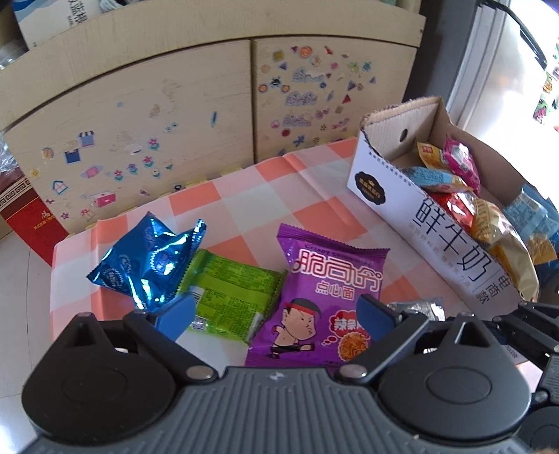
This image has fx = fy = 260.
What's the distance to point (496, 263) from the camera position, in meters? 0.146m.
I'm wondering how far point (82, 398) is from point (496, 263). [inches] 9.5in.
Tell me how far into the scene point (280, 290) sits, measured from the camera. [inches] 7.5in.
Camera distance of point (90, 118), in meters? 0.177m.
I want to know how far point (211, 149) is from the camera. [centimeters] 27.7cm.
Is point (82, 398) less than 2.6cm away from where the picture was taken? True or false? False.
